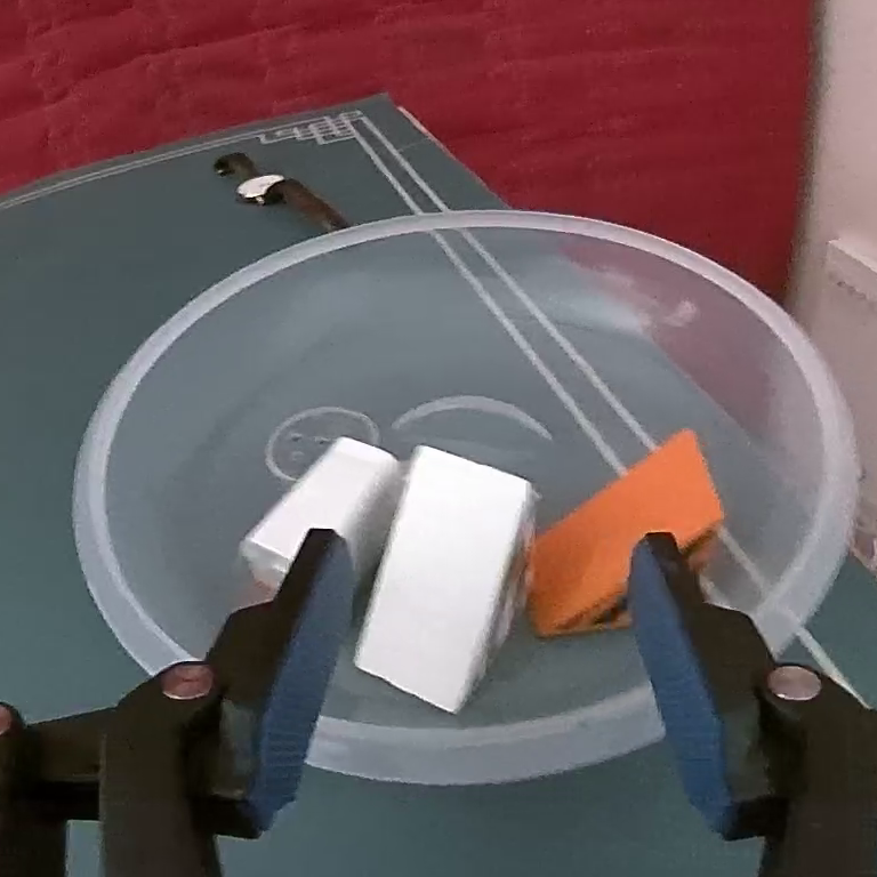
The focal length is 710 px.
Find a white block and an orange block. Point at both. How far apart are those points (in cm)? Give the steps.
White block: pixel (455, 564), depth ≈ 15.8 cm
Orange block: pixel (581, 554), depth ≈ 17.4 cm
Difference across the image ≈ 3.1 cm
Depth difference = 17.4 − 15.8 = 1.6 cm
Straight-line distance = √(difference across the image² + depth difference²) = √(3.1² + 1.6²) = 3.5 cm
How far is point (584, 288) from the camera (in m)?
0.281
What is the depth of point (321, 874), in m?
0.122
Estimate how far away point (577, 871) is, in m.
0.122
